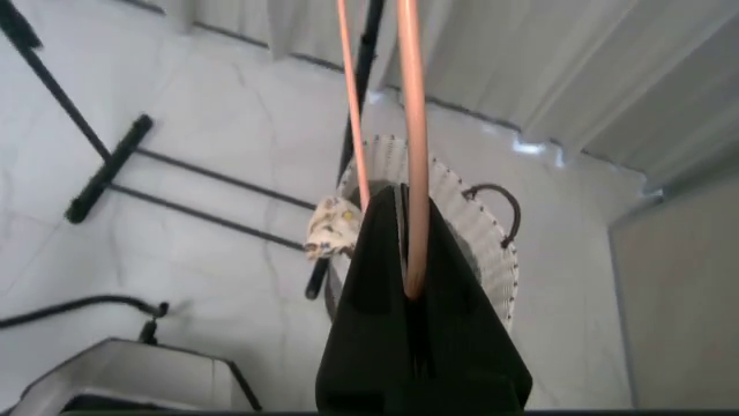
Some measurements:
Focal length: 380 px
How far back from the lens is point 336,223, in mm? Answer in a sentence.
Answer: The estimated depth of point 336,223 from the camera is 628 mm.
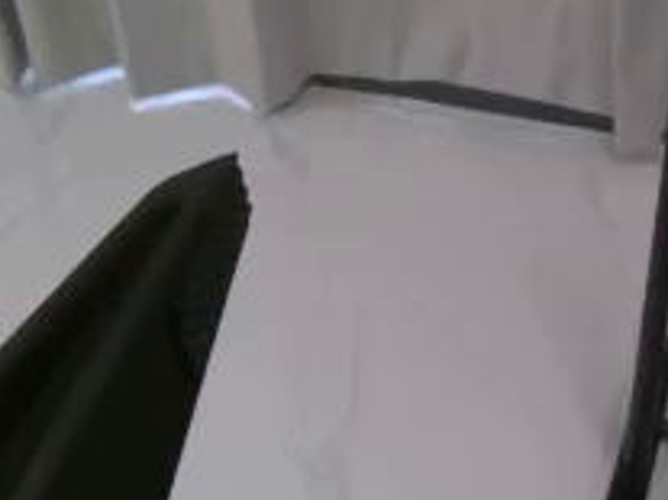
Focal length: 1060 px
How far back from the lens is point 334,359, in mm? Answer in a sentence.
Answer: The estimated depth of point 334,359 from the camera is 1198 mm.
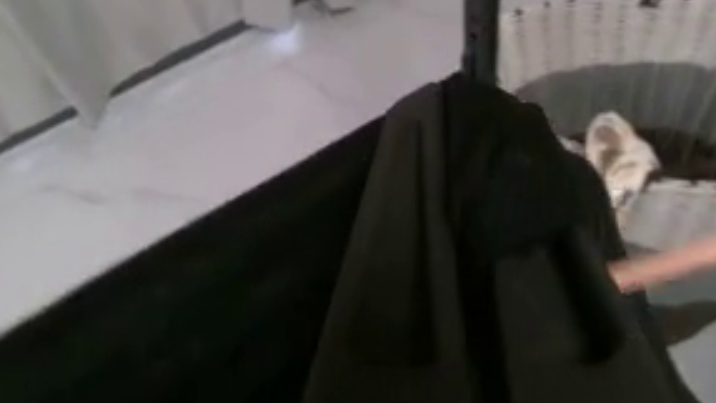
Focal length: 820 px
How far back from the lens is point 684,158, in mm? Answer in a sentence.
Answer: The estimated depth of point 684,158 from the camera is 1271 mm.
